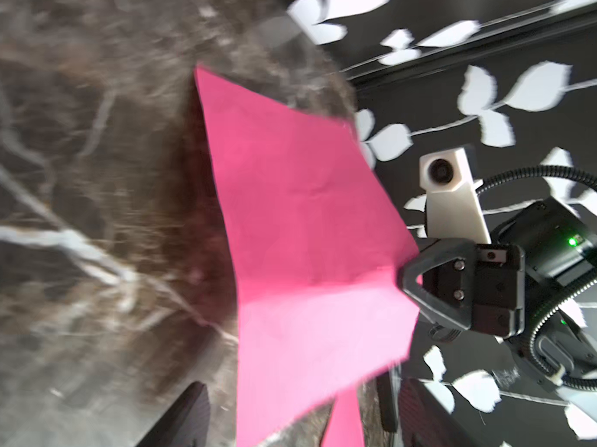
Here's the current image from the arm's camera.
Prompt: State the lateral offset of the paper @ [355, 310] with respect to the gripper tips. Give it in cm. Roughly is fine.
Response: 3 cm right

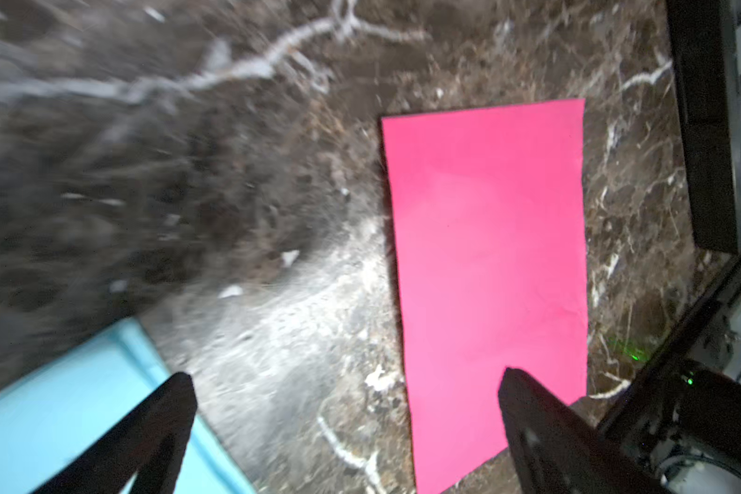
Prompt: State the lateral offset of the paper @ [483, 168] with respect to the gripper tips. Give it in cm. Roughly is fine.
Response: 8 cm right

